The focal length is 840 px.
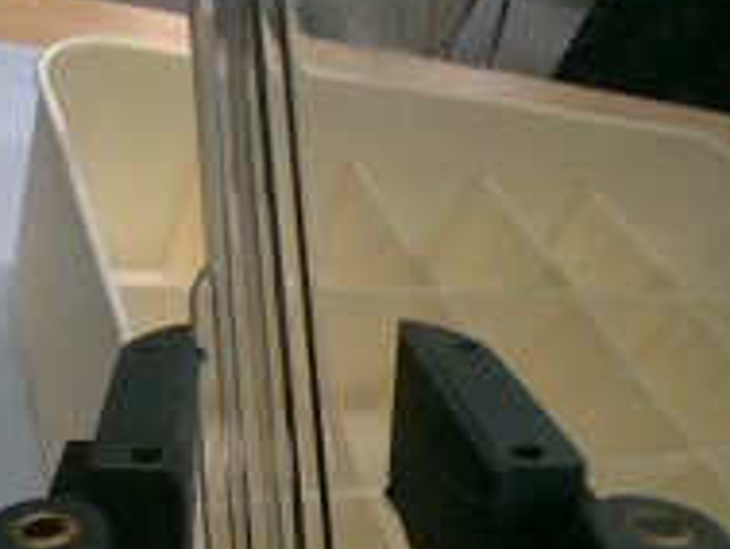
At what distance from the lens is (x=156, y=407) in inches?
3.20

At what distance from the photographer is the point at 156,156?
249 mm

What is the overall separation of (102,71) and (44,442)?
101mm

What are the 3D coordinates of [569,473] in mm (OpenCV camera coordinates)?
(18, 18, 77)

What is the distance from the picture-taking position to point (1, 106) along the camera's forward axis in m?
0.32

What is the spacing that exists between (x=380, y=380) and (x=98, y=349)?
0.12 meters

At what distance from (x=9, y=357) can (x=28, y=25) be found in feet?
0.78

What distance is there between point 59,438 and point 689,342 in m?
0.23

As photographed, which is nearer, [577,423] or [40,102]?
[40,102]

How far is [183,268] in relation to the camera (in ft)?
0.89

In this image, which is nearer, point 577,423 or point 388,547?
point 388,547

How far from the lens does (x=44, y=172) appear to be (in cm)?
19.6

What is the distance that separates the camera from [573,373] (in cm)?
28.9

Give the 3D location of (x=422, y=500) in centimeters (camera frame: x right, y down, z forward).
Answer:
(0.6, 2.5, 9.4)

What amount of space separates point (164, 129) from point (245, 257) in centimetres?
17.4

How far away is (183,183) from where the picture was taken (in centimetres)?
26.0

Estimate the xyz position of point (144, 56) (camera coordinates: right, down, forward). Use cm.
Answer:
(-6.1, -6.0, 23.0)

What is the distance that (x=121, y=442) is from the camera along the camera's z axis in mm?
75

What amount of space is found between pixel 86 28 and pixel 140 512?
1.315 ft

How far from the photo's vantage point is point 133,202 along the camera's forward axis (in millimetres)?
251
